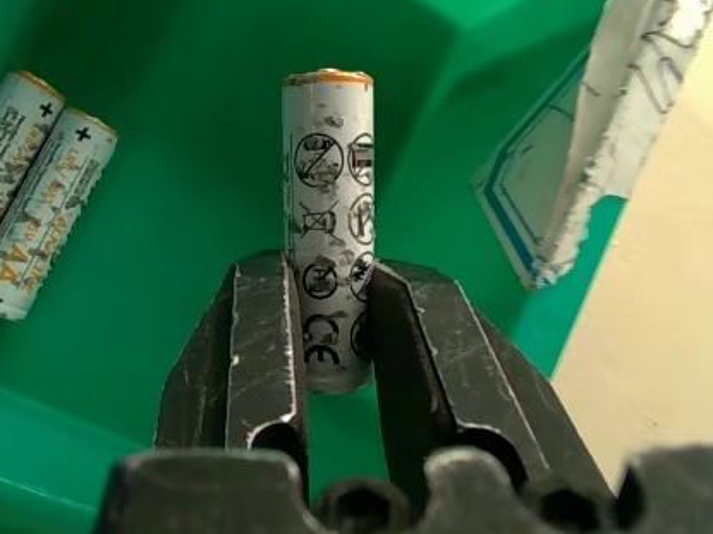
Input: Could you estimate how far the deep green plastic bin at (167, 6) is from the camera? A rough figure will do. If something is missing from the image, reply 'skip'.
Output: 7 inches.
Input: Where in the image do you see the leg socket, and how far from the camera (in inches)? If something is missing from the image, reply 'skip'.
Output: skip
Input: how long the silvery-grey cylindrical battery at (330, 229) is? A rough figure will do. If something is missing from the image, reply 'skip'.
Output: 2 inches.
